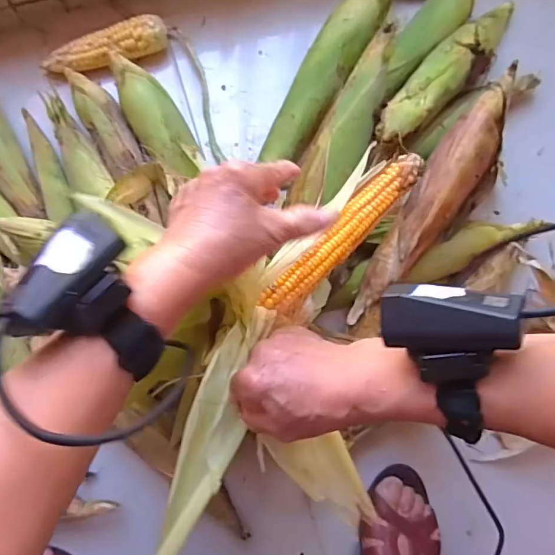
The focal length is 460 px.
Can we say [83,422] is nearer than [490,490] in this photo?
Yes

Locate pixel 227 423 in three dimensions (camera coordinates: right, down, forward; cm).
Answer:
(-3.8, 11.3, 34.6)

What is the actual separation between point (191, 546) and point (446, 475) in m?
0.309

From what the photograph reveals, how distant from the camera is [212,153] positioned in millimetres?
535

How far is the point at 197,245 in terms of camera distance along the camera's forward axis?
280mm

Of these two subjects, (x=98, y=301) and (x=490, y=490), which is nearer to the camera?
(x=98, y=301)

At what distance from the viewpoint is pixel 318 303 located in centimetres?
43.7

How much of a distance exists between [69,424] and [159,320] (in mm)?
72

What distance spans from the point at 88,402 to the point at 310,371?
0.138 m

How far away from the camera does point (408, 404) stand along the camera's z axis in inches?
10.24

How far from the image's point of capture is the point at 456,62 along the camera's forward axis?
0.491 m

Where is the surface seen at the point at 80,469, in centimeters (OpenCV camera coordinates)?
(-10.2, 10.0, 22.9)

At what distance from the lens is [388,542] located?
1.500 ft

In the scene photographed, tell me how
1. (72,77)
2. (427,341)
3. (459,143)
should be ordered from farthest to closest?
(72,77)
(459,143)
(427,341)

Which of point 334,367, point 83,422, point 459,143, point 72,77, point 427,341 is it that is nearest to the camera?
point 83,422

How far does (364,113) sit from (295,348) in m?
0.261

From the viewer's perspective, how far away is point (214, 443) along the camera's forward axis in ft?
1.111

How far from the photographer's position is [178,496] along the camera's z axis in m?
0.312

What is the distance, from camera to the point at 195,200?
0.309m

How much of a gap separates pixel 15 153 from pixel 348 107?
346mm

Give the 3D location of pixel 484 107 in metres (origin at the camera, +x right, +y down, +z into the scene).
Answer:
(0.204, -0.167, 0.460)

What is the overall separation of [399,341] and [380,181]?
0.208 metres

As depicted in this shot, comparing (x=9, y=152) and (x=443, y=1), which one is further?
(x=443, y=1)
